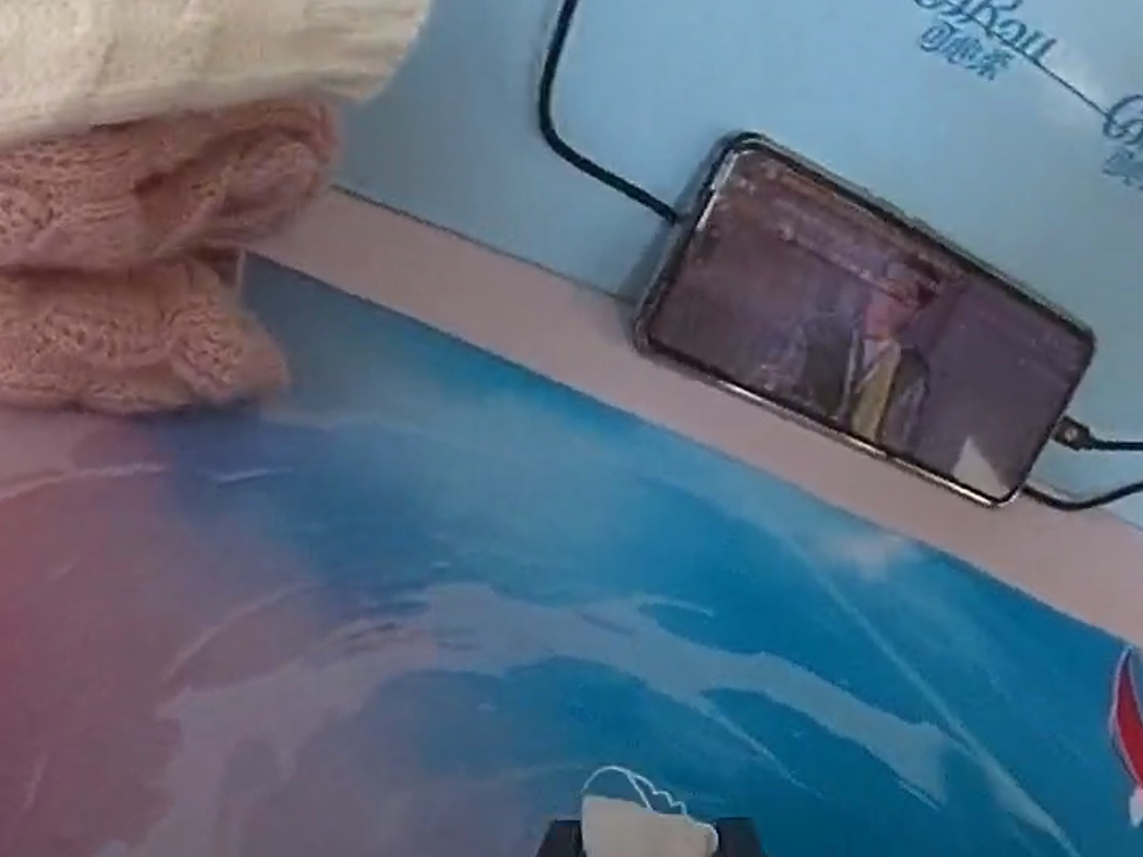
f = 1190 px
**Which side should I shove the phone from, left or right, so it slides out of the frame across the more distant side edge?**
Right.

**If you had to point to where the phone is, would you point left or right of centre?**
Right.

